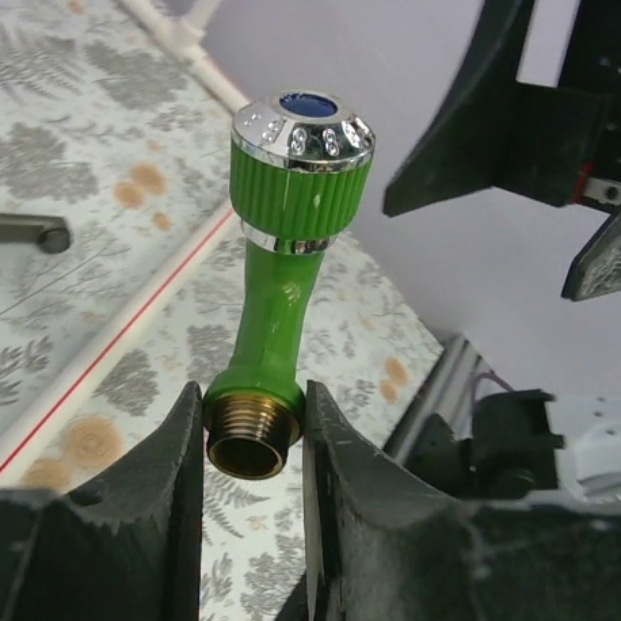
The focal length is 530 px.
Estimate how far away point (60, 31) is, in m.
0.564
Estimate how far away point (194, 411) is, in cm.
12.0
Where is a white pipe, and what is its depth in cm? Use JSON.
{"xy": [6, 461], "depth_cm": 29.7}
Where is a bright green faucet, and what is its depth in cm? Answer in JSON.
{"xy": [301, 149], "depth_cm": 12.7}
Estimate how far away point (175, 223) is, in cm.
52.5
